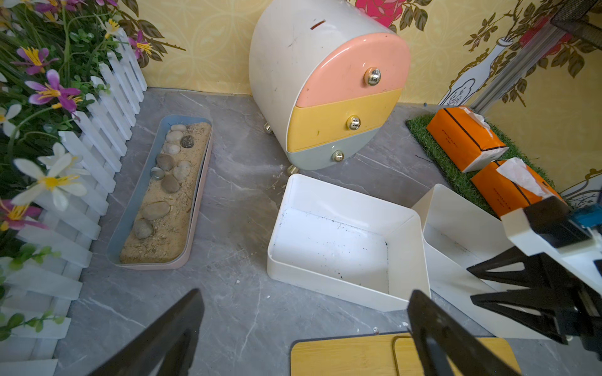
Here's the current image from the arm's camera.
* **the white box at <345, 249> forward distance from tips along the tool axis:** 0.22 m
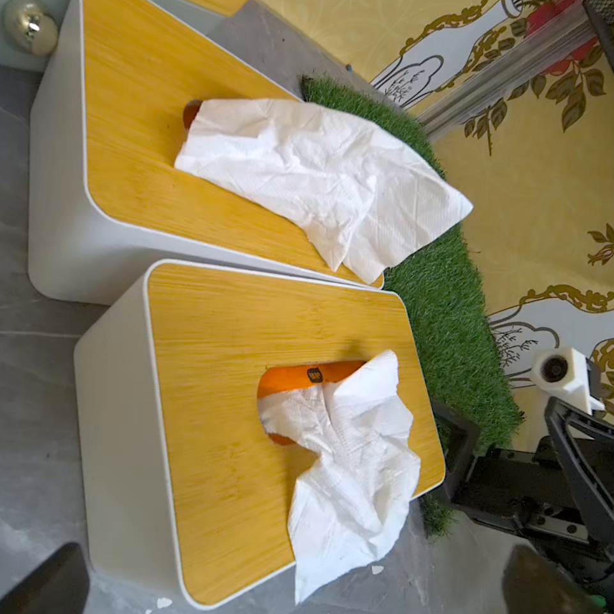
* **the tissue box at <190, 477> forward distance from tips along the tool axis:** 0.06 m
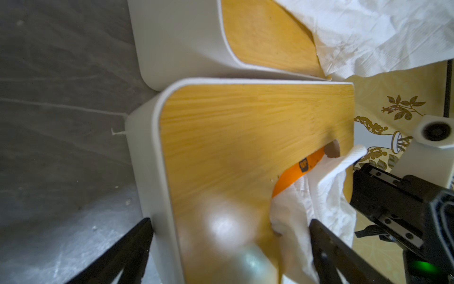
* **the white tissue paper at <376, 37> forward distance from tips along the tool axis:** 0.06 m
